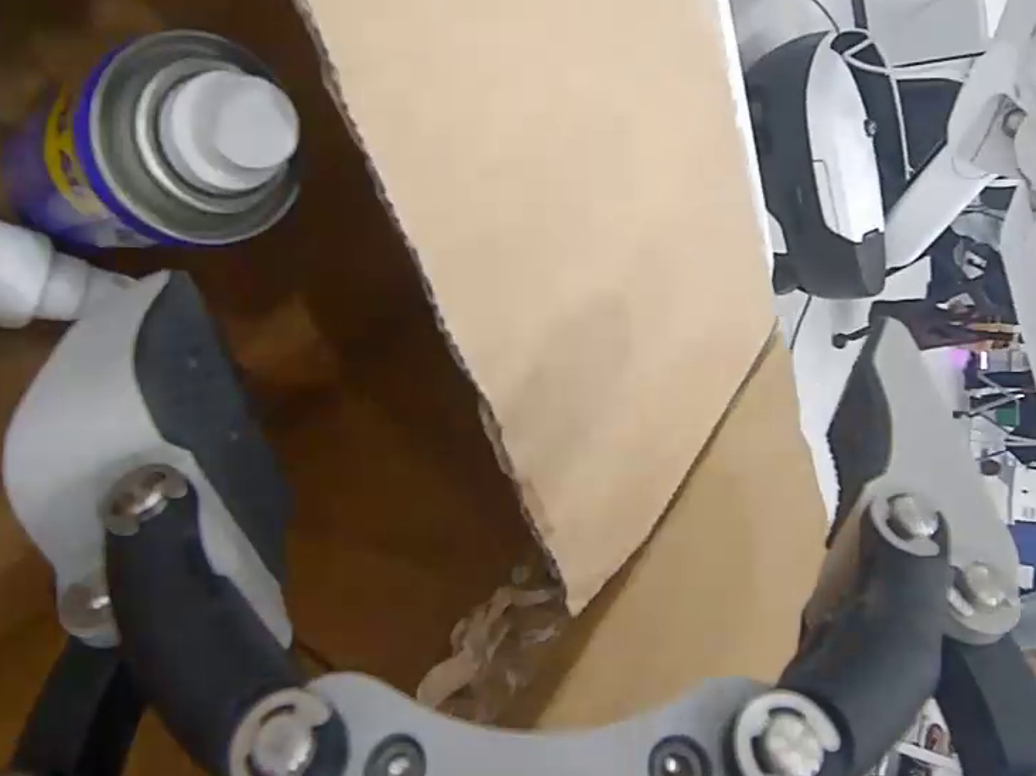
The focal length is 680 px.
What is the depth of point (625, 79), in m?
0.145
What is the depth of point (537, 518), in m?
0.130
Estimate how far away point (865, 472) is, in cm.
9.5
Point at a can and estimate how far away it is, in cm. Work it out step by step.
Location: (99, 175)
Opposite edges: (146, 35), (153, 244)
Size in the image = sqrt((153 - 146)^2 + (244 - 35)^2) = 209 px
Actual size: about 3.9 cm
Distance from the camera = focal length * actual size / size in the image = 680 * 3.9 / 209 = 12.7 cm
